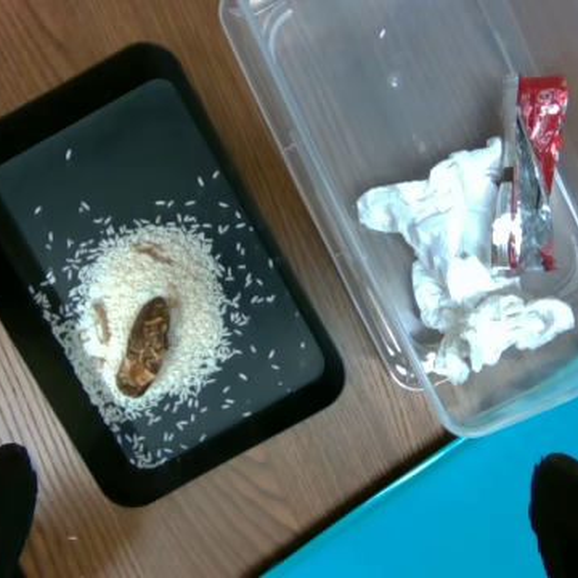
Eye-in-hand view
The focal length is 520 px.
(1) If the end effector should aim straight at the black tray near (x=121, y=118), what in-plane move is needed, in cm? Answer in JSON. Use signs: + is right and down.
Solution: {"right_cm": -11.7, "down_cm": -2.0}
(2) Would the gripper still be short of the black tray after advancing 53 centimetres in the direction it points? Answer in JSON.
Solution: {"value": false}
